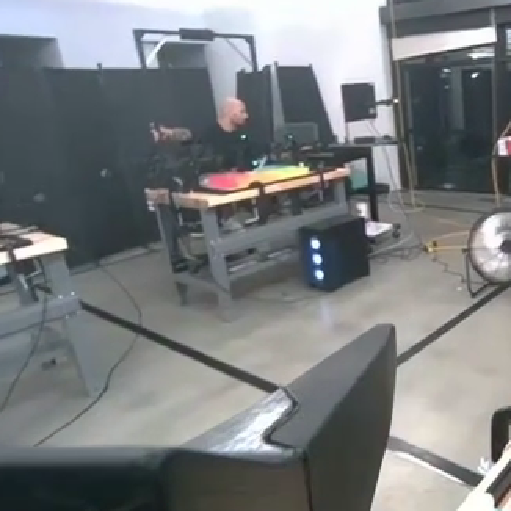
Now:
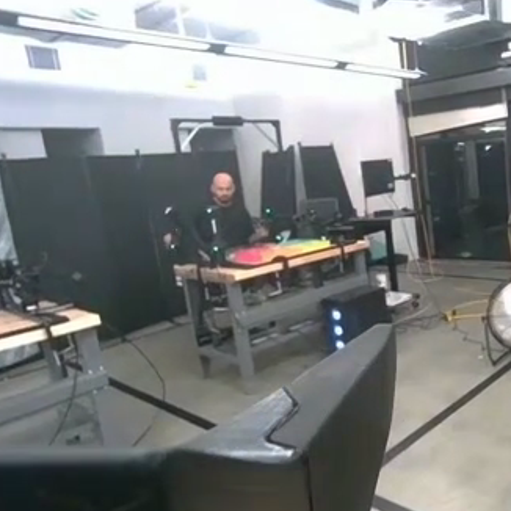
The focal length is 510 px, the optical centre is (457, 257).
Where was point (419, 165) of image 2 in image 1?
[402, 90]
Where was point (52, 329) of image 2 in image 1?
[15, 253]
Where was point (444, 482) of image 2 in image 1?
[421, 408]
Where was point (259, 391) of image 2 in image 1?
[238, 318]
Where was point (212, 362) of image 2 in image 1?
[188, 289]
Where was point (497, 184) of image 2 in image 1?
[483, 113]
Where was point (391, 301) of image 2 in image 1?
[371, 231]
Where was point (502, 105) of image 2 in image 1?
[490, 29]
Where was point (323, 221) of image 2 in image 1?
[301, 147]
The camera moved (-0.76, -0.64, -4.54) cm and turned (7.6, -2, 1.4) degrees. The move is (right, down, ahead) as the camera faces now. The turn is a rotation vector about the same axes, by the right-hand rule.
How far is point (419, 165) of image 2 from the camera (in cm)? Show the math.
In image 1: (402, 90)
Lens distortion: small
With the camera's turn undone = (402, 90) rotated by (-7.6, 2, -1.4) degrees = (418, 164)
Disparity in x = 418 - 419 = -1 px, too small to triangulate
Estimated depth ~ 606.5 cm
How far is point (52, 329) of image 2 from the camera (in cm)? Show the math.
In image 1: (15, 253)
Lens distortion: too large to triangulate
Estimated depth ~ 229.7 cm
